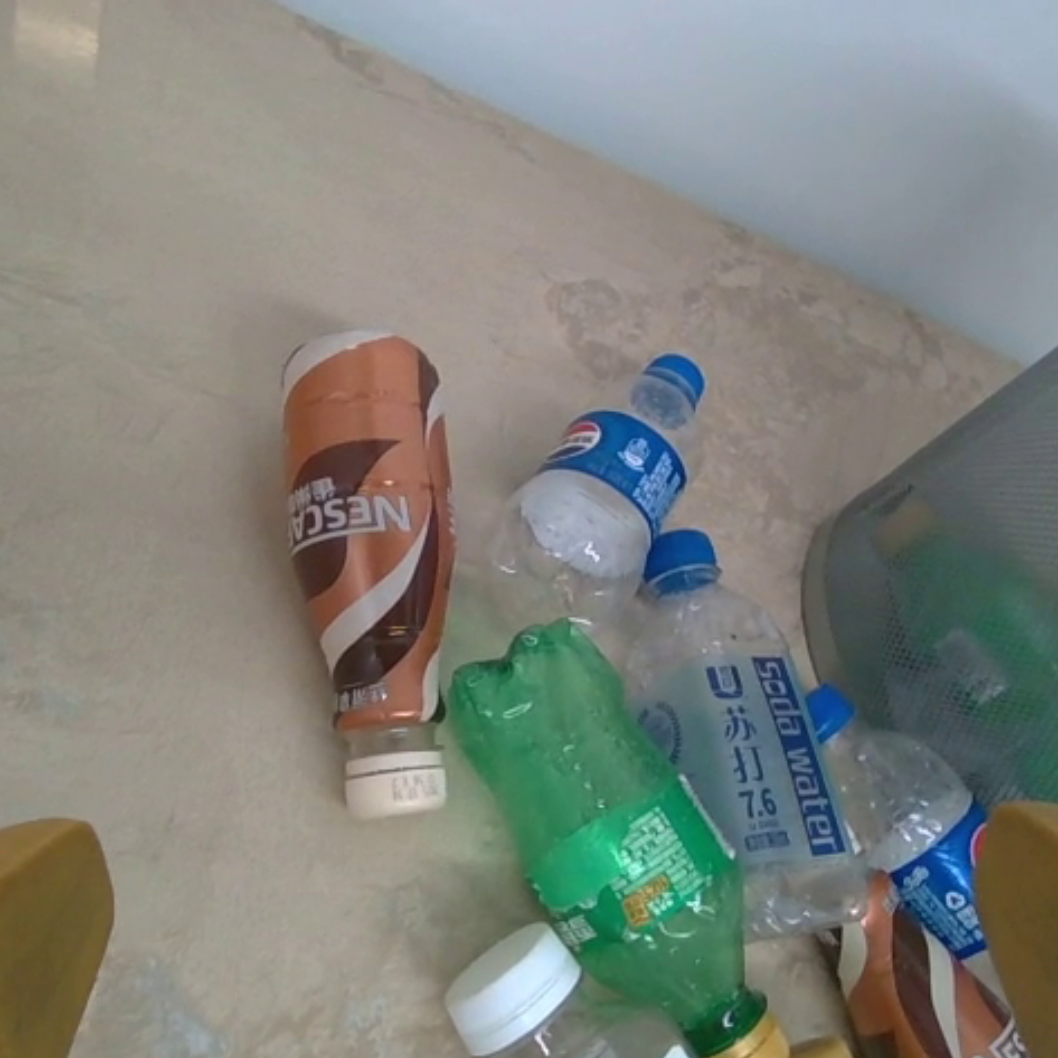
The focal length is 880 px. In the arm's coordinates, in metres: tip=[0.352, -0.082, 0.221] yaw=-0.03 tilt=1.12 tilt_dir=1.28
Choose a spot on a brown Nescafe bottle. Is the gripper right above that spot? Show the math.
Brown Nescafe bottle: at (361, 526)
Where the gripper would land: (183, 1008)
Gap right in the picture ≈ 0.016 m
Gap up in the picture ≈ 0.135 m
Picture right, in the arm's axes = (cos(yaw), sin(yaw)) = (cos(-0.03), sin(-0.03)) = (1.000, -0.030)
Picture up, in the arm's axes = (-sin(yaw), cos(yaw)) = (0.030, 1.000)
Move = gap right · picture right + gap up · picture up = 0.016 · (1.000, -0.030) + 0.135 · (0.030, 1.000) = (0.020, 0.135) m
New position = tip + move = (0.352, -0.082) + (0.020, 0.135) = (0.372, 0.053) m
Distance to move = √(0.020² + 0.135²) = 0.136 m
Lined up (within 0.02 m)? 0.136 ≥ 0.02, so no
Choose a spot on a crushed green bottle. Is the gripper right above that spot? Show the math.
Crushed green bottle: at (613, 830)
Where the gripper would land: (183, 1008)
Gap right in the picture ≈ 0.108 m
Gap up in the picture ≈ 0.051 m
Picture right, in the arm's axes = (cos(yaw), sin(yaw)) = (cos(-0.03), sin(-0.03)) = (1.000, -0.030)
Picture up, in the arm's axes = (-sin(yaw), cos(yaw)) = (0.030, 1.000)
Move = gap right · picture right + gap up · picture up = 0.108 · (1.000, -0.030) + 0.051 · (0.030, 1.000) = (0.110, 0.048) m
New position = tip + move = (0.352, -0.082) + (0.110, 0.048) = (0.462, -0.034) m
Distance to move = √(0.110² + 0.048²) = 0.120 m
Lined up (within 0.02 m)? 0.120 ≥ 0.02, so no
